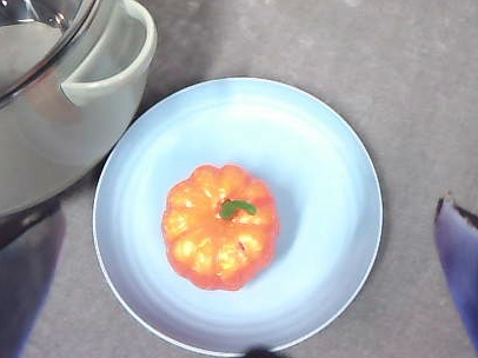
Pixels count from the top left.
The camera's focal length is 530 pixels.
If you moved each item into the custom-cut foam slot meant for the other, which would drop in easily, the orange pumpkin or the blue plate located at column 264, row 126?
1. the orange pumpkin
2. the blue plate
1
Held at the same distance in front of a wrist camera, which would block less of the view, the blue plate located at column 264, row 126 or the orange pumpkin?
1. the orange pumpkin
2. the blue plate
1
